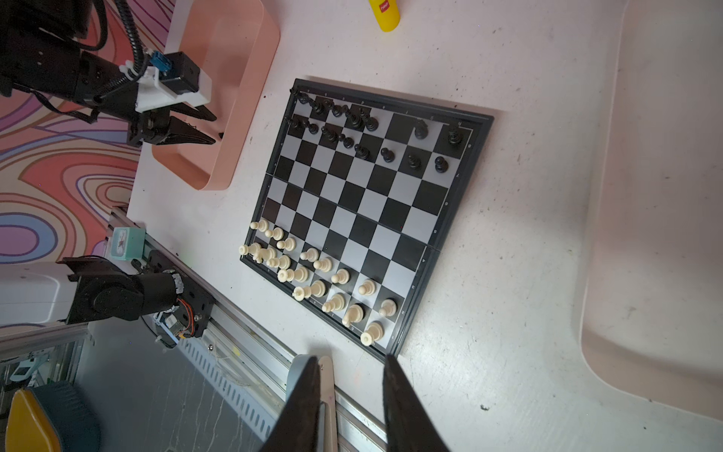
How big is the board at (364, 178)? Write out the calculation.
Actual size ~ 24.8 cm
Edges: (313, 312), (395, 97)
Apparent size = sqrt((395 - 313)**2 + (312 - 97)**2) = 230 px
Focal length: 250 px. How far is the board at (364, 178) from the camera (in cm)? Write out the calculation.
Distance from the camera = focal length * actual size / apparent size = 250 * 24.8 / 230 = 27.0 cm
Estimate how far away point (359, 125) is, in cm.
29.1
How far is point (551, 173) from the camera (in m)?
0.226
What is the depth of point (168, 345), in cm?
46.9
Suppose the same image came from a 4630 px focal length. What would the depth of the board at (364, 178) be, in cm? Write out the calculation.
Distance from the camera = focal length * actual size / apparent size = 4630 * 24.8 / 230 = 499.2 cm
